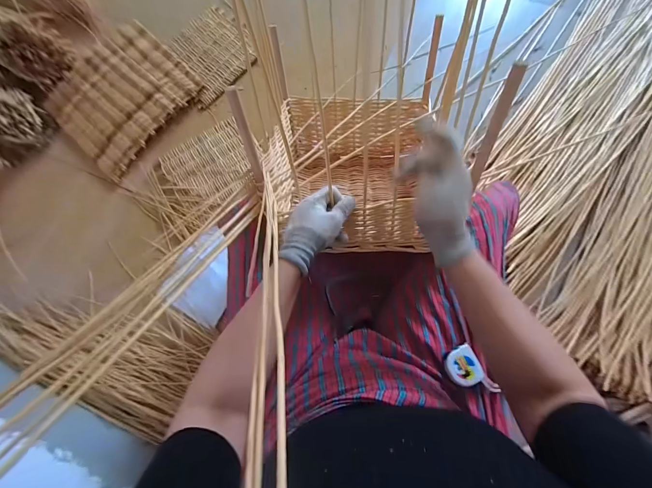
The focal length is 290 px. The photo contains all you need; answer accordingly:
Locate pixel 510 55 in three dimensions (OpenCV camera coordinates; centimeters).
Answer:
(61.9, -63.4, 96.8)

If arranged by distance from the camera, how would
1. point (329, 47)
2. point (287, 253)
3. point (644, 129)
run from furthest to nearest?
point (644, 129) > point (329, 47) > point (287, 253)

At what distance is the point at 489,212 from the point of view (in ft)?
1.642

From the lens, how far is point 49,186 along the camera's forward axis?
1.001 m

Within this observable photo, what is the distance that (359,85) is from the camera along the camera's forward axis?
0.633 metres

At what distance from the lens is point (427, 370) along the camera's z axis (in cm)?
44.8

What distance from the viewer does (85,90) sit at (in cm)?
99.7

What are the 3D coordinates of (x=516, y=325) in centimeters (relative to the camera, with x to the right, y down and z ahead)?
(22.3, 9.6, 33.9)

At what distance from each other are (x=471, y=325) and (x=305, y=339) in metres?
0.258

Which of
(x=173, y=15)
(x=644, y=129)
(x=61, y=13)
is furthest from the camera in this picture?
(x=173, y=15)

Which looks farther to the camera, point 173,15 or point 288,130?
point 173,15

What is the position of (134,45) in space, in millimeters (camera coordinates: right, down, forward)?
(-679, -706, 1027)

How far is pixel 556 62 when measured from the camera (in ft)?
3.065

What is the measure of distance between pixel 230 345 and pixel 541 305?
2.731ft

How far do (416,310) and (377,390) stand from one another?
177 millimetres

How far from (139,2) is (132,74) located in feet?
1.594

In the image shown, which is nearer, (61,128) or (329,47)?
(329,47)

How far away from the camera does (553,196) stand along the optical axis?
2.726 ft

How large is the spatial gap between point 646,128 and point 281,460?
121.5cm

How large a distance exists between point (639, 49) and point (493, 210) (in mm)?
956

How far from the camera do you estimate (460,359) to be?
1.453 feet

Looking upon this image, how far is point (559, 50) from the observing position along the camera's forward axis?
3.065 ft

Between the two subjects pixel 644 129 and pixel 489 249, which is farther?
pixel 644 129
